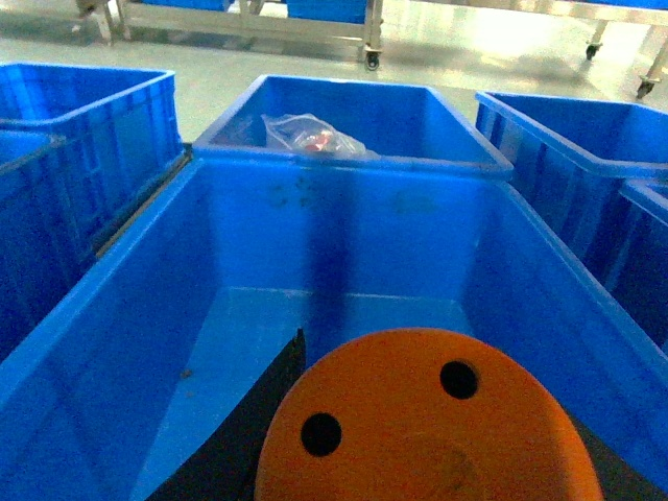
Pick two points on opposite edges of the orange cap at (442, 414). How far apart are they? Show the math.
Physical size ≈ 4.9 cm
Opposite edges: (276, 414), (567, 414)
Apparent size = 567 - 276 = 291 px
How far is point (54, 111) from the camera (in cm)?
83.1
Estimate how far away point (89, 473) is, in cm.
23.5
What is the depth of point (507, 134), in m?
0.711
